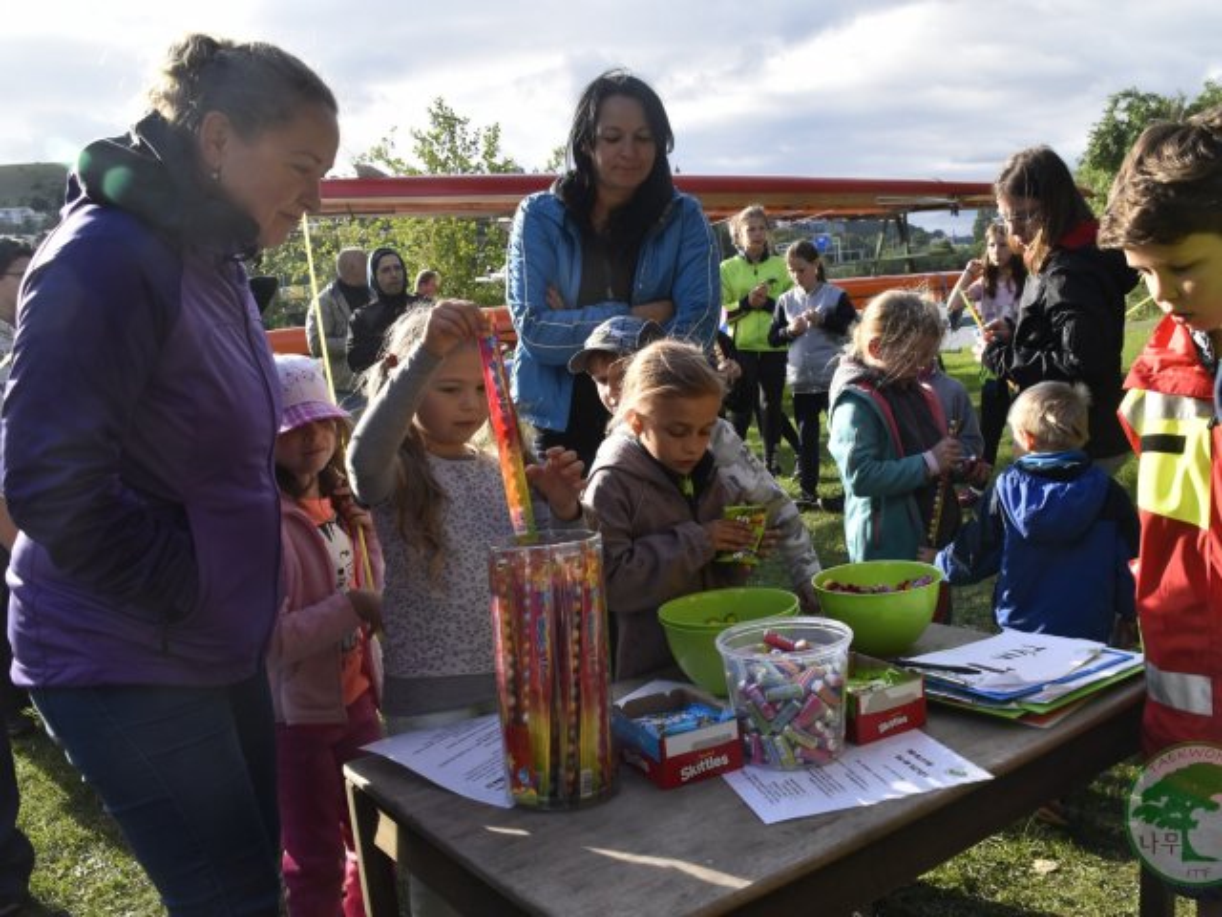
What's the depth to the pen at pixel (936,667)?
2.01 m
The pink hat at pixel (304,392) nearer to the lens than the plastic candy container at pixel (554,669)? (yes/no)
no
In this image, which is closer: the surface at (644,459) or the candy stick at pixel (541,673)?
the candy stick at pixel (541,673)
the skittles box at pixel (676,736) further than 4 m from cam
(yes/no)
no
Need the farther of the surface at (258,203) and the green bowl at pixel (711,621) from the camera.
the green bowl at pixel (711,621)
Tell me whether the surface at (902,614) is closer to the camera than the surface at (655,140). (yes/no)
yes
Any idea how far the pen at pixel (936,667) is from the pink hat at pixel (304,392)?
1.25 m
